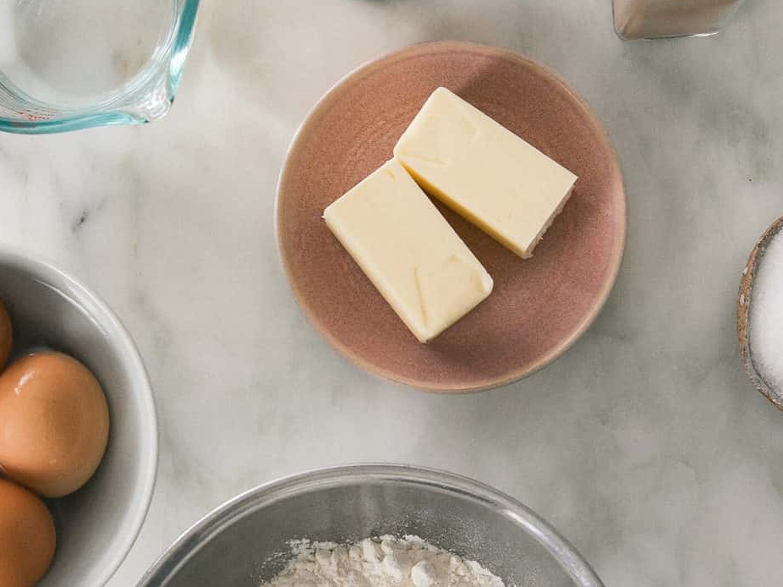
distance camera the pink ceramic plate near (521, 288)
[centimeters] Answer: around 47.8 centimeters
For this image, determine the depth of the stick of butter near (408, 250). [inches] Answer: around 18.3 inches
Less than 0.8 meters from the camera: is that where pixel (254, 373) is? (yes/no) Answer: yes
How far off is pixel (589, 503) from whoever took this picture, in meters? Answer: around 0.505 meters
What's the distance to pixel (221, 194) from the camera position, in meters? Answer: around 0.506 meters
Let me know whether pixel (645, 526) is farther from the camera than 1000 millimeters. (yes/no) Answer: no
